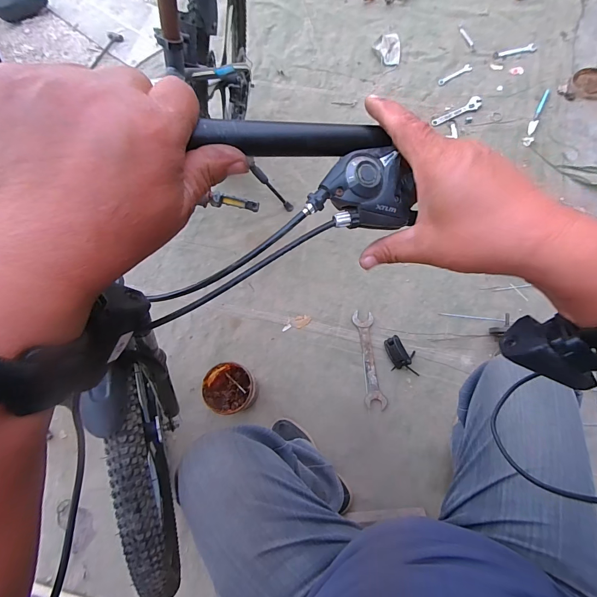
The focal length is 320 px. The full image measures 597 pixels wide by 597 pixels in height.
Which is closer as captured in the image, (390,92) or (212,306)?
(212,306)

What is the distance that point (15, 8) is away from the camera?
132.2 cm

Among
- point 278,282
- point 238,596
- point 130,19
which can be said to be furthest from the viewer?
point 130,19

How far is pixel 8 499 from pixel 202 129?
0.22m

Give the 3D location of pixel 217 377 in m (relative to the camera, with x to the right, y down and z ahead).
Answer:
(-0.200, 0.204, 0.819)

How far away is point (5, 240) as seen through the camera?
14.5 cm

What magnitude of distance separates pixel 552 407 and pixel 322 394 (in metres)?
0.55

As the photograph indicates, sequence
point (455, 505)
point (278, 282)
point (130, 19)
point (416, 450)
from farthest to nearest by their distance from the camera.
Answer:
point (130, 19) > point (278, 282) > point (416, 450) > point (455, 505)

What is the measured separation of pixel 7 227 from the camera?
0.14 meters

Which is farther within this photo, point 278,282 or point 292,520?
point 278,282

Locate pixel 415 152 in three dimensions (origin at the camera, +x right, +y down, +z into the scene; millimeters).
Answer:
(80, -97, 216)

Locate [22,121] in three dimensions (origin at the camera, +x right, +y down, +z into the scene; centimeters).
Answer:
(-11.7, -7.5, 14.7)

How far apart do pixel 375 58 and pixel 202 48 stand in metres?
0.83

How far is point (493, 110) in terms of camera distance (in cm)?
110.4

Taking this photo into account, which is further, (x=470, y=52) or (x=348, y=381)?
(x=470, y=52)

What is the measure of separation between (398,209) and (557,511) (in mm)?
419

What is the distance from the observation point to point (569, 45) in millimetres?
1143

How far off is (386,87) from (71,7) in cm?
128.9

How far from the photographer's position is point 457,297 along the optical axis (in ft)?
2.97

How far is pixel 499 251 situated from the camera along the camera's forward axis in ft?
0.64

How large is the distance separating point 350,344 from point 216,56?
87.2cm

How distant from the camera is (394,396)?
84.3cm

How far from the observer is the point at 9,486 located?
15.8 centimetres
